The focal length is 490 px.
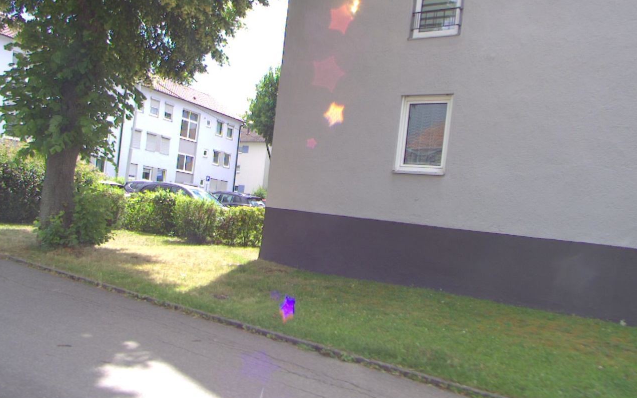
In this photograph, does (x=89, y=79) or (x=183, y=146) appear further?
(x=183, y=146)

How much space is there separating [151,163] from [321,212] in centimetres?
3192

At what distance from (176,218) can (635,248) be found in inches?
456

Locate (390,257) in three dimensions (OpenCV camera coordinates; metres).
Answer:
(1.35, 1.06, 9.32)

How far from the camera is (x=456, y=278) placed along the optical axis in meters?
8.69

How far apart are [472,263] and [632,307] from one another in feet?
7.59

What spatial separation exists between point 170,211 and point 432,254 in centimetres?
850

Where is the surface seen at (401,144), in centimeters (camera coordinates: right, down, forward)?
(157, -99, 950)

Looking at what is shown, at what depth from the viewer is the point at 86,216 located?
9008 millimetres

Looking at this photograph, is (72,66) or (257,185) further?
(257,185)

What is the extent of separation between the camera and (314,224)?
1019 centimetres

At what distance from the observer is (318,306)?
6.99m

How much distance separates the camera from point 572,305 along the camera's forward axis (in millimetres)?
7782

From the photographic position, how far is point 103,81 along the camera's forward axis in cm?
983

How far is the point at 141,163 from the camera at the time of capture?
1498 inches

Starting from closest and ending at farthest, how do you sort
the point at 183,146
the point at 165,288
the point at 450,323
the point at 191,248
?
the point at 450,323 < the point at 165,288 < the point at 191,248 < the point at 183,146

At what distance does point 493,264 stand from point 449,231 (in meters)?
0.91

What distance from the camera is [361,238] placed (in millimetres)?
9665

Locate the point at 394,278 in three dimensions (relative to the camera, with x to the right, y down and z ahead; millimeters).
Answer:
(1407, 1437, 9216)

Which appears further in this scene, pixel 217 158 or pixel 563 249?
pixel 217 158

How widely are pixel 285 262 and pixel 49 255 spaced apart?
4.53 metres

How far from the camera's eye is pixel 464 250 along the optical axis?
8.65 meters

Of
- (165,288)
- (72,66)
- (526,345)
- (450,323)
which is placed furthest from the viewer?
(72,66)
